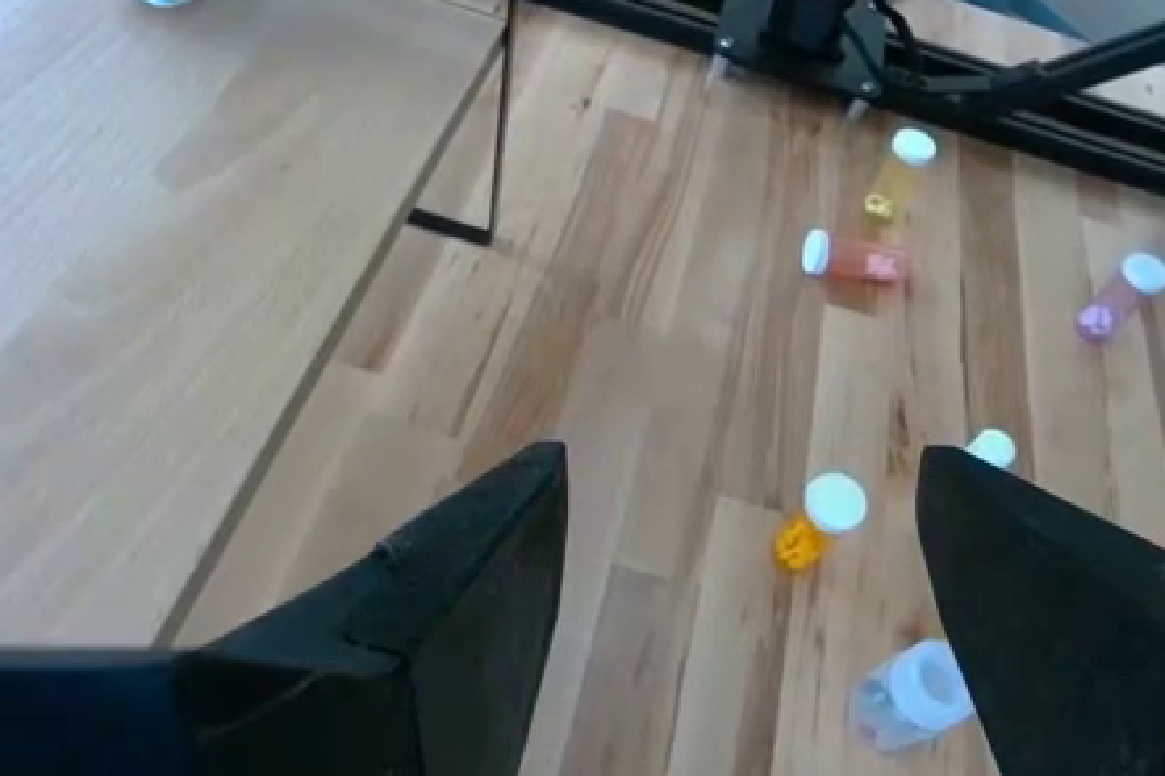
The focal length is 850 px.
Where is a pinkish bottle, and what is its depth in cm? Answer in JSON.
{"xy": [1140, 280], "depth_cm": 51.0}
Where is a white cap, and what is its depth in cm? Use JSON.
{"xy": [837, 503], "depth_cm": 37.4}
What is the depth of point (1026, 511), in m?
0.085
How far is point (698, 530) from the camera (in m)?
0.419
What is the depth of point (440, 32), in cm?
35.7
